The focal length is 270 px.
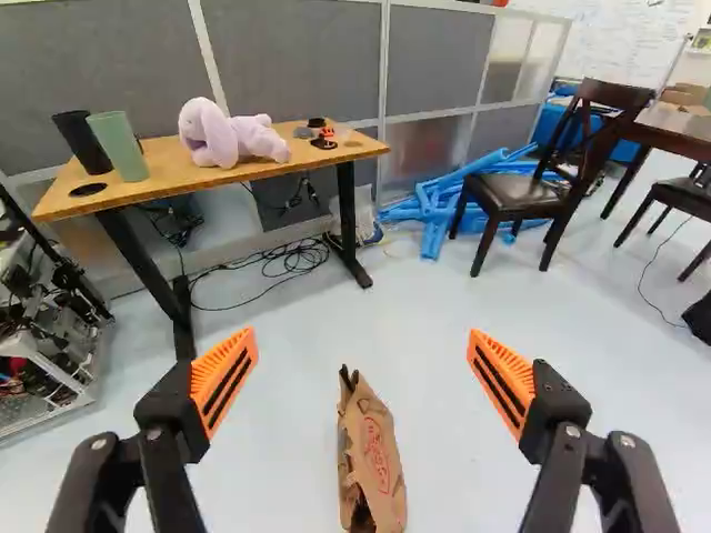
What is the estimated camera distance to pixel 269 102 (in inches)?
49.71

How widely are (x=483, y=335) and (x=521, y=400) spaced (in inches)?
1.94

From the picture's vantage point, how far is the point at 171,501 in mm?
82

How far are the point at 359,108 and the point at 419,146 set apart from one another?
566 mm

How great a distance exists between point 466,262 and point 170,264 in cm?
168.6

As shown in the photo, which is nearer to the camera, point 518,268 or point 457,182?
point 518,268

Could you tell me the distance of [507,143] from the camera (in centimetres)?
234.3

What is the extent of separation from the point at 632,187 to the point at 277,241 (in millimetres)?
3267

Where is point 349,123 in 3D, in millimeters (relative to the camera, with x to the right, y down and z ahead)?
(-89, -874, 1520)

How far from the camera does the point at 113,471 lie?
0.316ft

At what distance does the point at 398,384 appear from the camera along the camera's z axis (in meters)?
1.036

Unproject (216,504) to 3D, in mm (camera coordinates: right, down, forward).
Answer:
(-431, 663, 756)

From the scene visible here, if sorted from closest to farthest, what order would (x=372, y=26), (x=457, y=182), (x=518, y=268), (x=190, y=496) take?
(x=190, y=496) < (x=372, y=26) < (x=518, y=268) < (x=457, y=182)

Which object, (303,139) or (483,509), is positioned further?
(303,139)

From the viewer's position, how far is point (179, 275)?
58.80 inches

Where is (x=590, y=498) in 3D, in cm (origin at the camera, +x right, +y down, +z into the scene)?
(67.4, 66.2, 76.2)

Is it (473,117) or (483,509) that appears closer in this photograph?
(483,509)

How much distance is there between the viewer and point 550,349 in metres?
1.151

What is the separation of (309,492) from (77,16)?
5.673ft

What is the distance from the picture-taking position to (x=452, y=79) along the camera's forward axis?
1742 mm

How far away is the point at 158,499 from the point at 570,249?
85.53 inches

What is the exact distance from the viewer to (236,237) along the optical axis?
156.0 centimetres

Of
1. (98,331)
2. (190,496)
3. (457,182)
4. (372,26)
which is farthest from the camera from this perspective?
(457,182)
